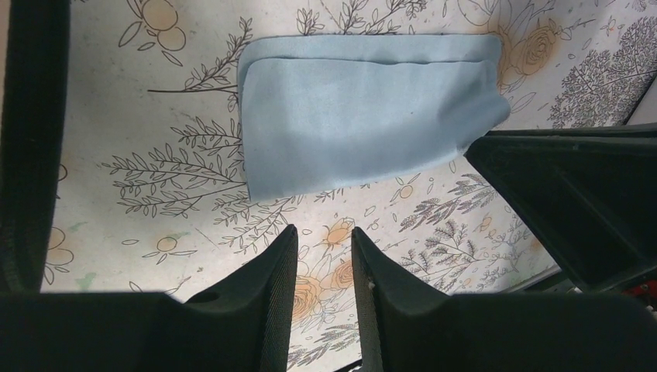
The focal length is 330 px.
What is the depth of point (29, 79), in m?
0.06
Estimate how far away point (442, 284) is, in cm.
28.1
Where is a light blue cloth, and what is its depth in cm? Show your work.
Pixel: (354, 122)
Edges: (362, 36), (383, 179)
Size in the image = sqrt((383 - 362)**2 + (179 - 36)**2) = 145 px
Physical size ~ 7.2 cm
Distance = focal length * physical size / size in the image = 330 * 7.2 / 145 = 16.4 cm
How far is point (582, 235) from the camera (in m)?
0.14
